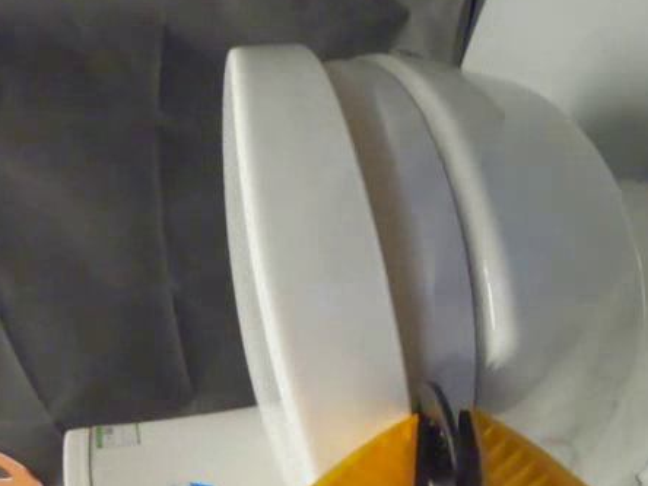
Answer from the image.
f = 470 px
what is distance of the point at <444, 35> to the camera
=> about 77.5 centimeters
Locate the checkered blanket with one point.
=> can't see any checkered blanket
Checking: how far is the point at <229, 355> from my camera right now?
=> about 110.9 centimeters
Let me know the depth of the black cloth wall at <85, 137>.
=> about 76.1 centimeters
